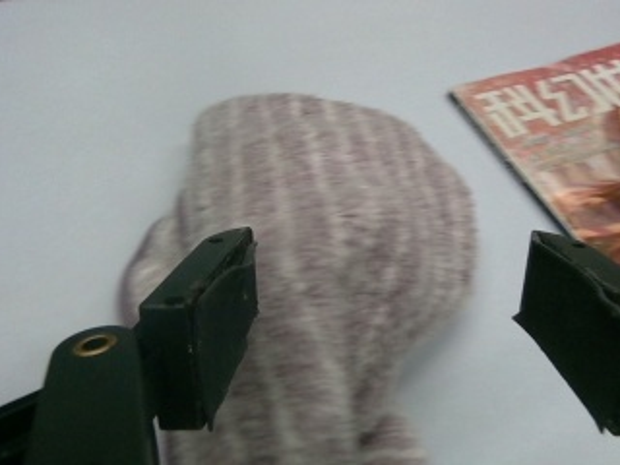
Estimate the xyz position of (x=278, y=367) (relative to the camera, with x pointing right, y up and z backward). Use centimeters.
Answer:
(-1.0, -4.3, -13.4)

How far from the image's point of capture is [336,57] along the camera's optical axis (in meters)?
0.29

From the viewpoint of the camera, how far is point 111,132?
0.796ft

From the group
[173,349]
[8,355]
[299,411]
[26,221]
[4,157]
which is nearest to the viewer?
[173,349]

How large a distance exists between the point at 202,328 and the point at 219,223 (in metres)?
0.10

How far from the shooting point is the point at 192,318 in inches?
2.75

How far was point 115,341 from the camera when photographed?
0.221 feet

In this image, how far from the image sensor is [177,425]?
0.234ft

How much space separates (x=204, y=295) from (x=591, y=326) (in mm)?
69

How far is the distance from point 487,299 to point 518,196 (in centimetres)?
6.9

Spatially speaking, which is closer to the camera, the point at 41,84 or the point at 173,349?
the point at 173,349

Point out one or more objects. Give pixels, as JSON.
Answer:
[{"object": "striped knit cloth", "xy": [345, 254]}]

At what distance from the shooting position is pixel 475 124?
0.25 meters

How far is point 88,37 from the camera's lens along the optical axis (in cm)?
29.6

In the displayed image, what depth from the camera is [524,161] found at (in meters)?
0.23

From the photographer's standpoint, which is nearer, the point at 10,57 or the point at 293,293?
the point at 293,293

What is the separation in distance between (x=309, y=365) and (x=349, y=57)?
227 mm

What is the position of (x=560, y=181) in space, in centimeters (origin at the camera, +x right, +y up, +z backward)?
(13.7, 2.8, -21.7)
